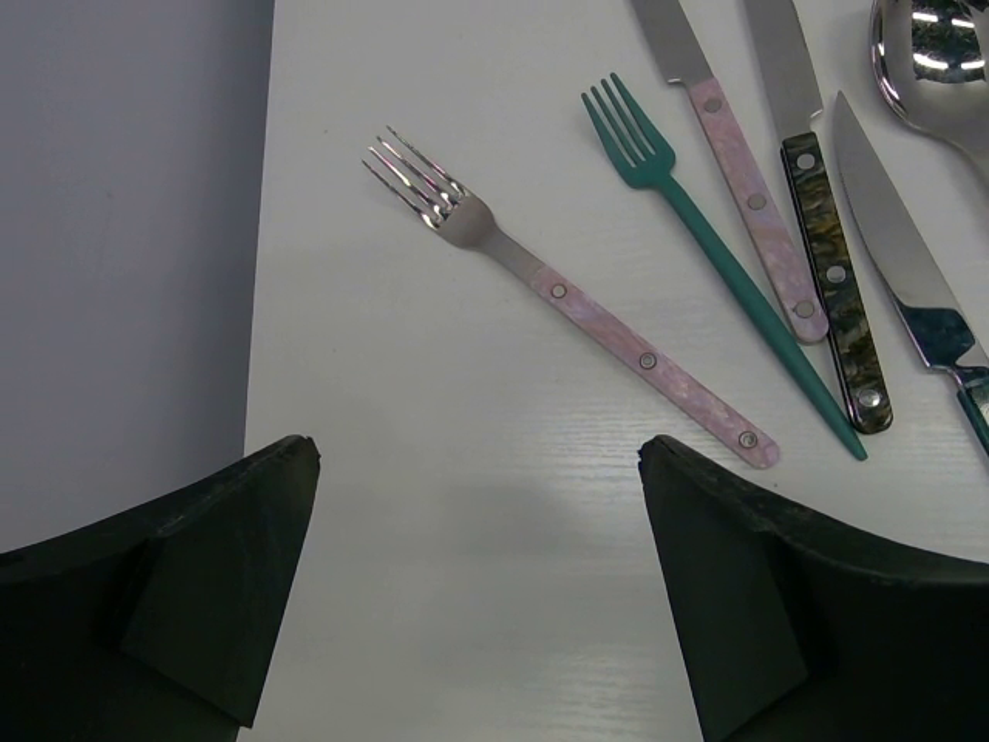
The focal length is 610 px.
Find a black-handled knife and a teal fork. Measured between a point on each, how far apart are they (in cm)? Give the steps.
Black-handled knife: at (949, 348), depth ≈ 20.4 cm
Teal fork: at (643, 158), depth ≈ 25.0 cm
Gap across the image ≈ 12.4 cm
Depth gap = 25.0 - 20.4 = 4.6 cm
Total distance = √(gap across the image² + depth gap²) = √(12.4² + 4.6²) = 13.2 cm
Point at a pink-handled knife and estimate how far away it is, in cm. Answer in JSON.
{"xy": [682, 61], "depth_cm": 25.3}
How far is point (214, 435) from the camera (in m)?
0.301
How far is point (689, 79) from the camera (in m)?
0.250
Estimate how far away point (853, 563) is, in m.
0.069
